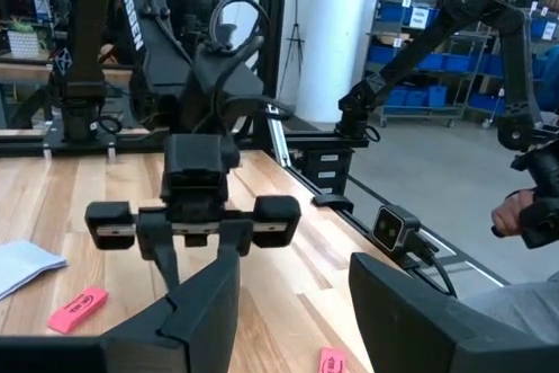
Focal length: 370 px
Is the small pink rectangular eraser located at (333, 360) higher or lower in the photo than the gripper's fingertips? lower
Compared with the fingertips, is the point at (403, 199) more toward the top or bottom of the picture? top
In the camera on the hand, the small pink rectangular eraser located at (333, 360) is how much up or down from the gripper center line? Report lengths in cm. down: 15.2 centimeters
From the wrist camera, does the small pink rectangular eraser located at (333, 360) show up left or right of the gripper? right
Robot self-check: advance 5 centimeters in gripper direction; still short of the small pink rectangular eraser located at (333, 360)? yes
